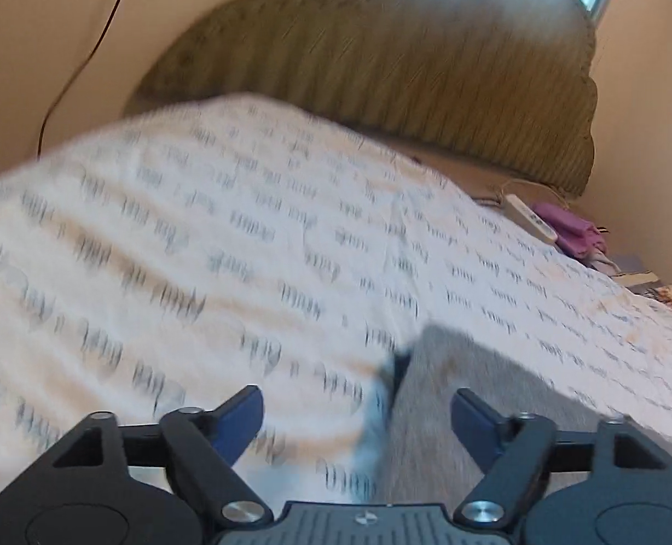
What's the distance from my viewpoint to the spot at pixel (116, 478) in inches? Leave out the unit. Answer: 2.4
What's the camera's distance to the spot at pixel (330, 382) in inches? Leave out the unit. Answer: 10.2
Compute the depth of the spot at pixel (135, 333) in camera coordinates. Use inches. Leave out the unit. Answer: 8.9
